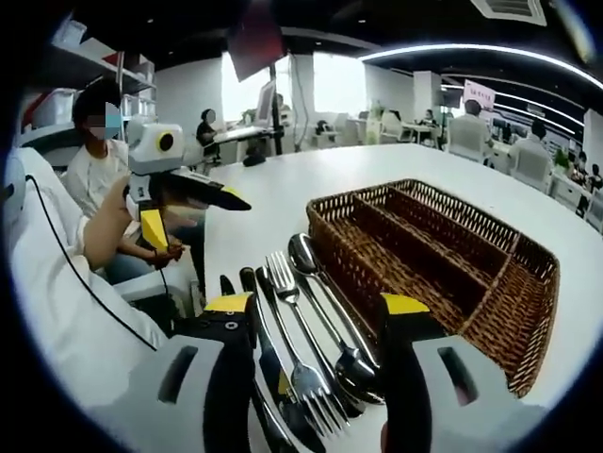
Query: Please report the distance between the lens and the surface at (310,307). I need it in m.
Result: The camera sees the surface at (310,307) at a depth of 0.19m.
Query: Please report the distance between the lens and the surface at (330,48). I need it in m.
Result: The camera sees the surface at (330,48) at a depth of 3.39m.
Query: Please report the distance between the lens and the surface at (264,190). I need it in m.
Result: The camera sees the surface at (264,190) at a depth of 0.48m.
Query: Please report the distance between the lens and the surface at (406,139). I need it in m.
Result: The camera sees the surface at (406,139) at a depth of 3.19m.
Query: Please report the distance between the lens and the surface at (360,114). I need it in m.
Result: The camera sees the surface at (360,114) at a depth of 4.12m.
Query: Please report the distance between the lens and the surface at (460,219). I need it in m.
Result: The camera sees the surface at (460,219) at a depth of 0.29m.
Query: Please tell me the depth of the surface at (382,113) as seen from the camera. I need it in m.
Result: The range from the camera to the surface at (382,113) is 3.16m.
